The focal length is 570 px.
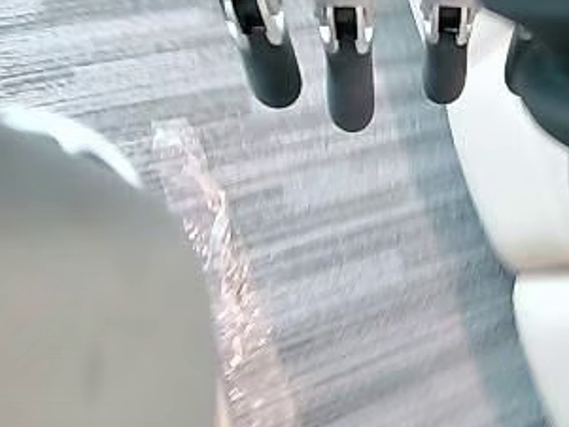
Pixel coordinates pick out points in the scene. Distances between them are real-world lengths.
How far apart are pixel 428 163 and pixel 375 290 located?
160 millimetres

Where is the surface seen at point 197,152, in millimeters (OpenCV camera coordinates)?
(-81, -60, 600)

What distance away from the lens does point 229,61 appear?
623mm

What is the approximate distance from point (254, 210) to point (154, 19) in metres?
0.21

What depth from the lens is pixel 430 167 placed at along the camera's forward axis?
2.096ft

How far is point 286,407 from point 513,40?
54.3 cm

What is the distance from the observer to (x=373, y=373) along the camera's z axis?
58.1 centimetres

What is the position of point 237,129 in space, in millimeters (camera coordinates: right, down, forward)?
(-44, -85, 611)

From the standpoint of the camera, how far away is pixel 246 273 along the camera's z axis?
584 millimetres

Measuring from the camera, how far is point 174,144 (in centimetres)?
59.8

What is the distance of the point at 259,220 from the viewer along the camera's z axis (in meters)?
0.60

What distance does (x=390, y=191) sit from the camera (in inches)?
24.59

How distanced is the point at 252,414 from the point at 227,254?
155mm

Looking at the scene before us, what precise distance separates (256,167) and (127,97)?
0.13 m

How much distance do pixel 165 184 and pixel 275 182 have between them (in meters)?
0.10

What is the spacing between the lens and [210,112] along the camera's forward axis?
610mm

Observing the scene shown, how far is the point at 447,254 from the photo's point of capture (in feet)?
2.03

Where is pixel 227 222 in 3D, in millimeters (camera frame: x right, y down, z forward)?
(-52, 8, 591)
